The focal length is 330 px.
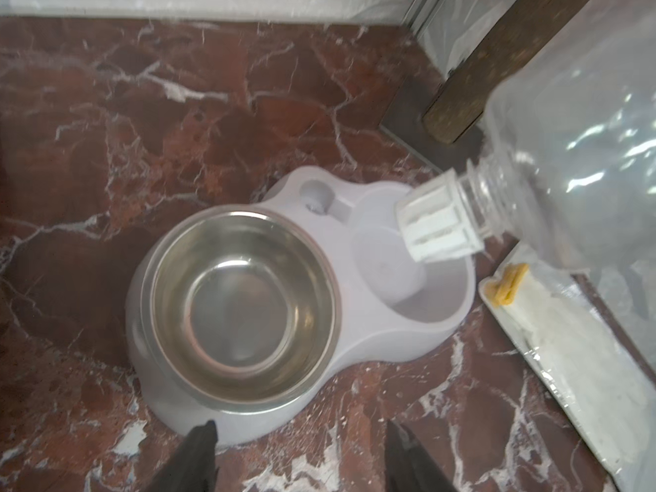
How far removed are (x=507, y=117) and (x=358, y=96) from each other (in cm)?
36.6

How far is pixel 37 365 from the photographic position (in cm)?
19.2

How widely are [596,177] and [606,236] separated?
0.73 inches

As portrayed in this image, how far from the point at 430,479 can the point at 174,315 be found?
20.0 centimetres

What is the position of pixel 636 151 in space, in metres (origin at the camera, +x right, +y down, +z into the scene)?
(0.084, -0.024, 0.100)

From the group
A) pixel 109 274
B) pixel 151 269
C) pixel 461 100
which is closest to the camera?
pixel 151 269

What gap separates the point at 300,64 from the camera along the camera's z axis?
42.9 cm

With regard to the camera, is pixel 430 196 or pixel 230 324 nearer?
pixel 430 196

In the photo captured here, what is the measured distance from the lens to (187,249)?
0.23 m

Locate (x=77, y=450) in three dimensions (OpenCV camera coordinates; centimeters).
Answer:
(-15.1, 11.6, 18.5)

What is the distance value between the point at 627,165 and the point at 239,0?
486mm

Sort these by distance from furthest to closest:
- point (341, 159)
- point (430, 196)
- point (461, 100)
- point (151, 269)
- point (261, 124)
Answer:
point (461, 100) > point (341, 159) > point (261, 124) > point (151, 269) > point (430, 196)

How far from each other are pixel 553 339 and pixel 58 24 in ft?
1.95

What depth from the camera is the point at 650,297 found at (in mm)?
506

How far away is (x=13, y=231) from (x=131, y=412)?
0.15 m

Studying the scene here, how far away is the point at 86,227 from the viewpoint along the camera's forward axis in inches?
9.39

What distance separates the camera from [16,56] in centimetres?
27.0

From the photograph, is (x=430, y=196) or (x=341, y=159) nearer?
(x=430, y=196)

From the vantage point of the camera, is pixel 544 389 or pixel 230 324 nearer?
pixel 230 324

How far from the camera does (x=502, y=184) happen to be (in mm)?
122

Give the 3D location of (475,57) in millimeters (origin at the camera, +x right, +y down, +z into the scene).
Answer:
(168, -203, 403)

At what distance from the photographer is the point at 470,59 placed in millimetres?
408

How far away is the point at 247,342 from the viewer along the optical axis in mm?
253
